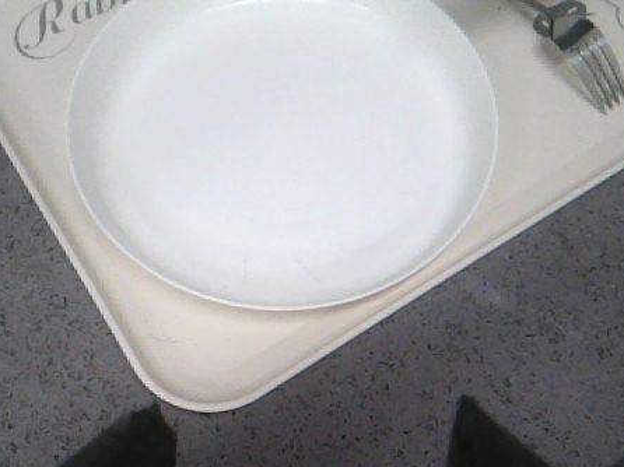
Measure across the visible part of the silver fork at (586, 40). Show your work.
True size ≈ 2.1 cm
Edges: (564, 55), (601, 31)
Size in the image = √((601 − 564)² + (55 − 31)²) = 44 px
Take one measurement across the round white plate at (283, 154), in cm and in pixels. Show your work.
True size ≈ 18.1 cm
Edges: (70, 154), (494, 154)
Size in the image = 494 − 70 = 424 px
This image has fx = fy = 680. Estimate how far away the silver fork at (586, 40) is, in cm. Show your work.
Distance = focal length × true size ÷ size in the image = 680 × 2.1 ÷ 44 = 32.5 cm
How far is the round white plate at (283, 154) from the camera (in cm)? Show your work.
Distance = focal length × true size ÷ size in the image = 680 × 18.1 ÷ 424 = 29.0 cm
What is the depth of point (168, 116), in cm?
31.7
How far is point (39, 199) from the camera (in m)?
0.29
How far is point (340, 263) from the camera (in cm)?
29.0
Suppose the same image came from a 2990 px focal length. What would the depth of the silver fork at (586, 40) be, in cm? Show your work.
Distance = focal length × true size ÷ size in the image = 2990 × 2.1 ÷ 44 = 142.7 cm
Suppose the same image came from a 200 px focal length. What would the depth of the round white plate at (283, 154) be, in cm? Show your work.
Distance = focal length × true size ÷ size in the image = 200 × 18.1 ÷ 424 = 8.5 cm
